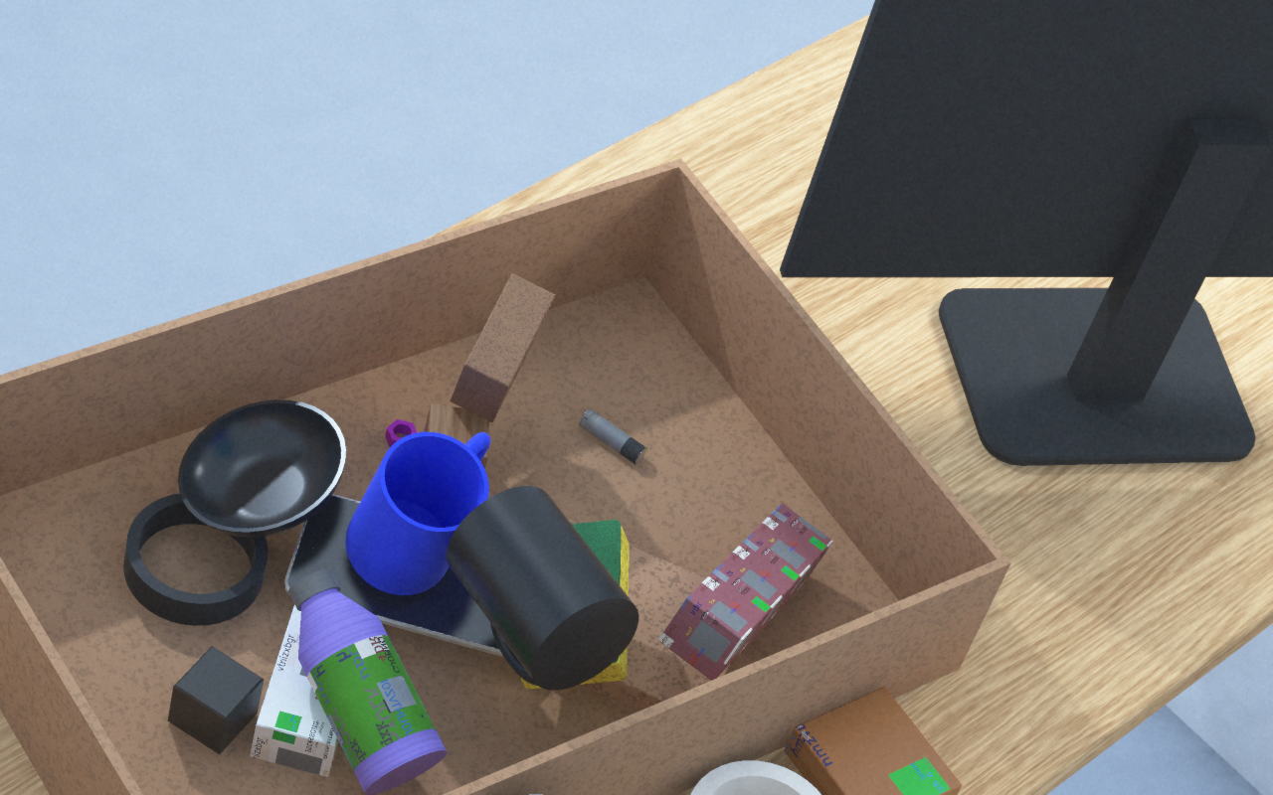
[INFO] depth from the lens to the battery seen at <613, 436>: 2.1 m
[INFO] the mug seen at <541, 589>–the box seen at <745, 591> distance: 0.2 m
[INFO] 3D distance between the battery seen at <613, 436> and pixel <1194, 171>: 0.4 m
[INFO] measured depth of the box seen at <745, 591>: 2.0 m
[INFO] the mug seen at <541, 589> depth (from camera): 1.8 m
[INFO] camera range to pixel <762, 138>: 2.4 m
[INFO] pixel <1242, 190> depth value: 2.1 m
